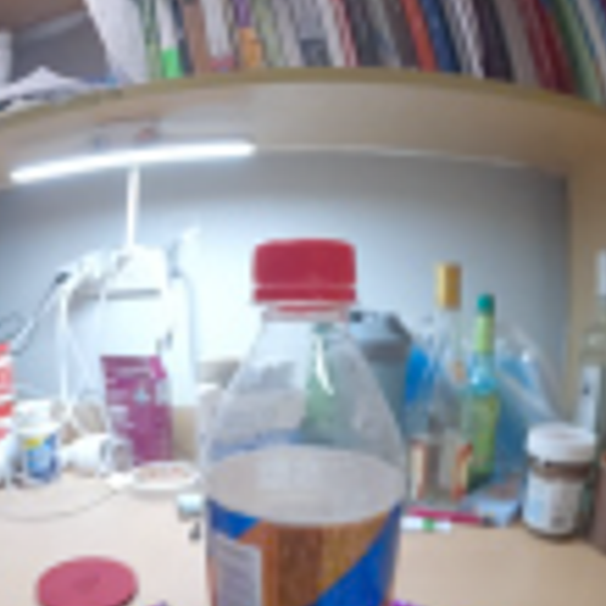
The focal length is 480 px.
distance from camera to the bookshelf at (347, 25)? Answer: Around 19.6in.
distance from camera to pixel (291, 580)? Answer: Around 4.6in.
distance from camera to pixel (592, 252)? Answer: Around 25.4in.
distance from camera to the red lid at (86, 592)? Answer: Around 12.4in.
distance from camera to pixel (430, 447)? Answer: Around 20.4in.
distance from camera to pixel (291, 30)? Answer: Around 19.8in.
